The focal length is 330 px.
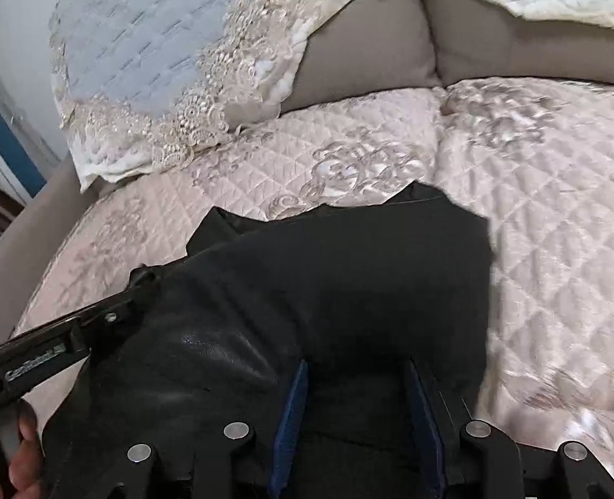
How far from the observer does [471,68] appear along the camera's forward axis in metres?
0.319

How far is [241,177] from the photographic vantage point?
336 millimetres

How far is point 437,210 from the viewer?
0.472ft

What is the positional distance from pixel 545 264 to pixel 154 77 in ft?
1.682

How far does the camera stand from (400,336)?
0.117 metres

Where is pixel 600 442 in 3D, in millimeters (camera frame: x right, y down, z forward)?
(113, 74, 75)

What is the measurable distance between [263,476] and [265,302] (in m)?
0.082

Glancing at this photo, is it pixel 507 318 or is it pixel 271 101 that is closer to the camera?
pixel 507 318

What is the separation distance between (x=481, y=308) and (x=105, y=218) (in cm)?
53.9

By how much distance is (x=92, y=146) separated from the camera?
20.74 inches

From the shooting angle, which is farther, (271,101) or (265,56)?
(271,101)

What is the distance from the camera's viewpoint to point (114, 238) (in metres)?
0.392

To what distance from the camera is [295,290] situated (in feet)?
0.438

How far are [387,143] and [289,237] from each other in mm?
180

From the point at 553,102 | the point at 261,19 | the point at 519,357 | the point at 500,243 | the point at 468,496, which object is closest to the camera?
the point at 468,496

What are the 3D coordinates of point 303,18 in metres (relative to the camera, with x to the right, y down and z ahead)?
(-0.014, -0.261, 0.309)

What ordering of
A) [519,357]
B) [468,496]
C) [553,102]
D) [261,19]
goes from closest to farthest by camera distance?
[468,496]
[519,357]
[553,102]
[261,19]

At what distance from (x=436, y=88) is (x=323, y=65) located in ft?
0.467

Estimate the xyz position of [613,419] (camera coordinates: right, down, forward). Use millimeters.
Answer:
(122, 66, 77)

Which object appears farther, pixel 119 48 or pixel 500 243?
pixel 119 48

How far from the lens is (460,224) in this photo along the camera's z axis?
14.0 cm

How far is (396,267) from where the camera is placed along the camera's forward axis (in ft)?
0.417

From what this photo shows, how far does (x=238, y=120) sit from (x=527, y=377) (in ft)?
1.369
